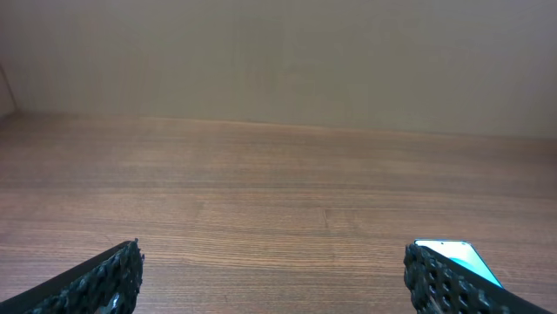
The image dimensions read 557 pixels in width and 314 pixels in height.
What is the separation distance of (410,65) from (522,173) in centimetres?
28.1

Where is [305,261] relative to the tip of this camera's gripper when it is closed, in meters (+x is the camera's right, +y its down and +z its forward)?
(0.029, 0.077, 0.209)

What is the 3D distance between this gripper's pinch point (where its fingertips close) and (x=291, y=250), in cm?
23.2

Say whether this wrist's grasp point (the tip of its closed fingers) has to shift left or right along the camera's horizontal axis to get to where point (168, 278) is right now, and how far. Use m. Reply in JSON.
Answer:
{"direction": "left", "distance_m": 0.108}

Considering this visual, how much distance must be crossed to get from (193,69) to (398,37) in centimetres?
39.8

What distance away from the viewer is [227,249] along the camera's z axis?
311mm

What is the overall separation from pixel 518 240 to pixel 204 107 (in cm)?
55.9

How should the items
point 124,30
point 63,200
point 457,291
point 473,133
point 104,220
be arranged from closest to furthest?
point 457,291
point 104,220
point 63,200
point 124,30
point 473,133

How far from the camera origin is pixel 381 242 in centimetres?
33.6

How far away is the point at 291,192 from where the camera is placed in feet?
1.348

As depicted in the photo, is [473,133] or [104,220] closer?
[104,220]

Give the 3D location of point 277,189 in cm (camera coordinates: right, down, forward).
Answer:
(-0.3, 4.6, 41.2)

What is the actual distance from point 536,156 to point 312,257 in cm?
56.1

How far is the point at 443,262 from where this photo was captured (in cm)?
7.9

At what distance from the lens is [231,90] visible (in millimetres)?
576

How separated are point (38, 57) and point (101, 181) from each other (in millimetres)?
337

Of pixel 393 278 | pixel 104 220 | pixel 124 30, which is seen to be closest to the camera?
pixel 393 278

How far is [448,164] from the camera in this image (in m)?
0.513

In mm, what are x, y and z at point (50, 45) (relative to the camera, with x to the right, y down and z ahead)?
(-431, -211, 527)

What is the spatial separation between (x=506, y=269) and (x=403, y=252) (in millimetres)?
112

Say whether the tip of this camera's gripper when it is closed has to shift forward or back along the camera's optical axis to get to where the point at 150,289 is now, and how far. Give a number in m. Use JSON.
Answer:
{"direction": "forward", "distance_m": 0.168}

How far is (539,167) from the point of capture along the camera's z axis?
527mm

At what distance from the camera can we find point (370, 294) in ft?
0.902

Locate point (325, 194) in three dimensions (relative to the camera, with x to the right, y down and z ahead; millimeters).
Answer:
(66, 54, 410)

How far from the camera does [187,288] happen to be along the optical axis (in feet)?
0.877

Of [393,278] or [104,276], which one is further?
[393,278]

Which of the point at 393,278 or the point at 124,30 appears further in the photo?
the point at 124,30
